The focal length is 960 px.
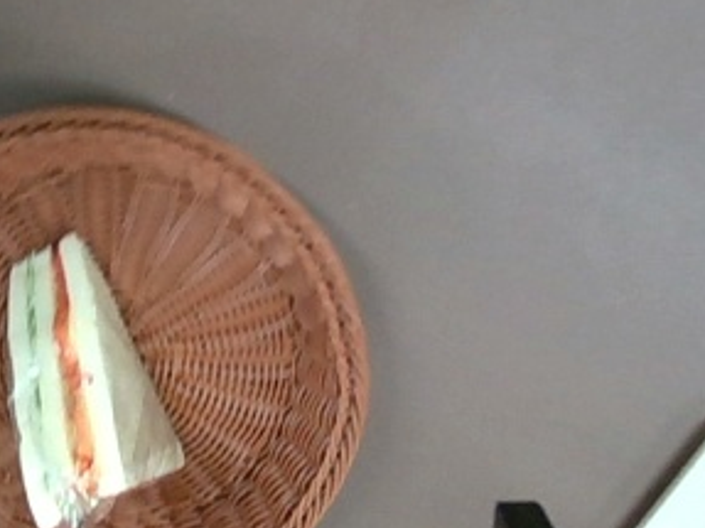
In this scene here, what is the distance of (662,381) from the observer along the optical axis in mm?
591

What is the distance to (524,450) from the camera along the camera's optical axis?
1.968 feet

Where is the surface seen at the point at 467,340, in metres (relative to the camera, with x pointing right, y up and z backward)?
(0.069, -0.045, -0.580)

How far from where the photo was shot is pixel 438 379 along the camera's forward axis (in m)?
0.586

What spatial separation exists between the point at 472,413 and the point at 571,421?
6.1cm

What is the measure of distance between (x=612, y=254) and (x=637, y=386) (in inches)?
3.39

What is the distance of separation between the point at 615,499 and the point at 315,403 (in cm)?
20.6

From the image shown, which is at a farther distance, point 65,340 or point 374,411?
point 374,411

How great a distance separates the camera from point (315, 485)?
0.541 metres

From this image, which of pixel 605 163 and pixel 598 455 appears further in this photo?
pixel 598 455

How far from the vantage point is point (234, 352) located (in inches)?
22.03

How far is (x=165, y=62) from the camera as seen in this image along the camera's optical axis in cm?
53.3

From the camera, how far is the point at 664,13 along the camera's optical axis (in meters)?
0.536

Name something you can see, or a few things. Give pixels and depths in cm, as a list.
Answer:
- round reddish-brown basket [261, 315]: 55.4 cm
- sandwich [82, 389]: 47.4 cm

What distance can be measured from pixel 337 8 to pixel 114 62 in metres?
0.130

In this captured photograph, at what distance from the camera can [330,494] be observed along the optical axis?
54.5 cm

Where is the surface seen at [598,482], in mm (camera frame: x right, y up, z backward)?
(153, -136, -607)

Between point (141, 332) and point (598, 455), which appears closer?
point (141, 332)
